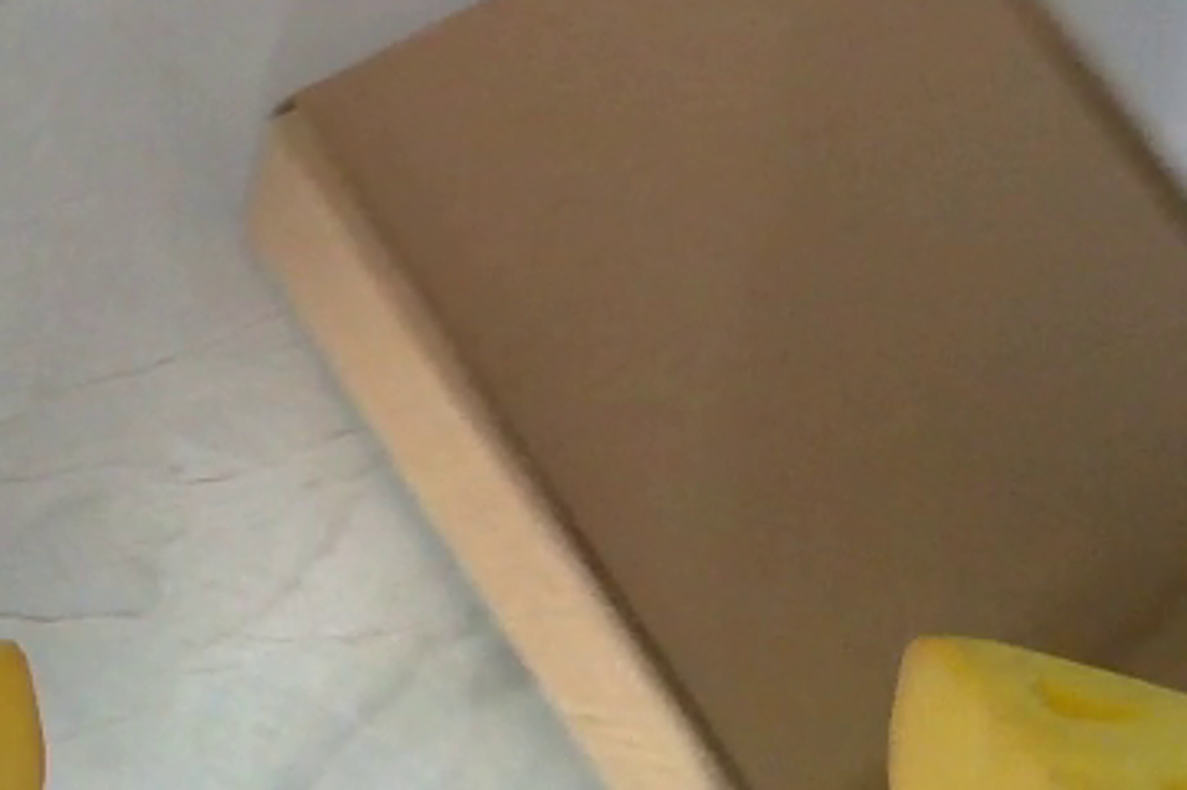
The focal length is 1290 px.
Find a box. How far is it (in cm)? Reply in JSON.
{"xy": [801, 385], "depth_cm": 20.9}
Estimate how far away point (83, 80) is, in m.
0.246
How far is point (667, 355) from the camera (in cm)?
20.5
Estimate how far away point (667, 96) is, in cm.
22.1
